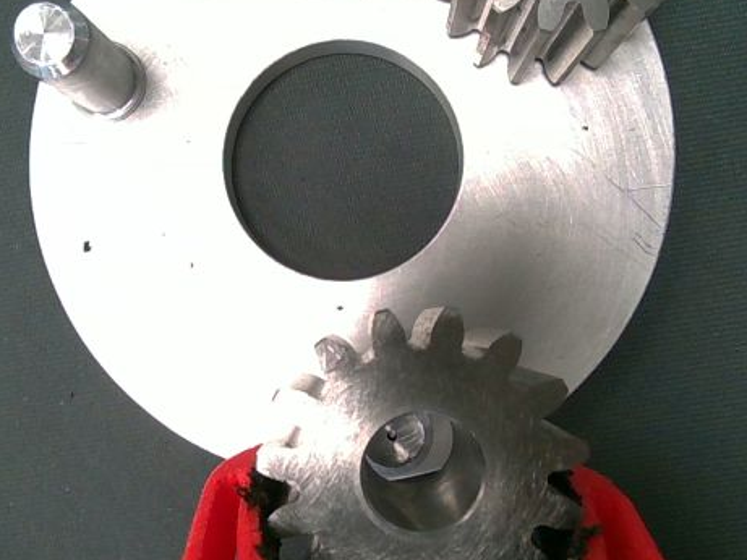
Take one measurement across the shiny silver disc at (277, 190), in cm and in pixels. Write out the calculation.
True size ≈ 13.5 cm
Opposite edges: (31, 190), (670, 190)
Apparent size = 670 - 31 = 639 px
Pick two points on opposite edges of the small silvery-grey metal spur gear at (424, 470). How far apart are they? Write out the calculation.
True size ≈ 3.7 cm
Opposite edges: (301, 379), (541, 558)
Apparent size = √((541 - 301)² + (558 - 379)²) = 299 px
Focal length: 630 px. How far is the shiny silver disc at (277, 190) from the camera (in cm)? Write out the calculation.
Distance from the camera = focal length · true size / apparent size = 630 · 13.5 / 639 = 13.3 cm
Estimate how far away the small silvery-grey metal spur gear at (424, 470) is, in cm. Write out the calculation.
Distance from the camera = focal length · true size / apparent size = 630 · 3.7 / 299 = 7.8 cm
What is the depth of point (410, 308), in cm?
13.4
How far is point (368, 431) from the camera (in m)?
0.078
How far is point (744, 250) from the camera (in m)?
0.135
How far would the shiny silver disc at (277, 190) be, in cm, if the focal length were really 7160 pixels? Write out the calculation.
Distance from the camera = focal length · true size / apparent size = 7160 · 13.5 / 639 = 151.3 cm
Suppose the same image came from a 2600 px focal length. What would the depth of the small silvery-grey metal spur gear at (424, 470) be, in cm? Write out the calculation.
Distance from the camera = focal length · true size / apparent size = 2600 · 3.7 / 299 = 32.2 cm
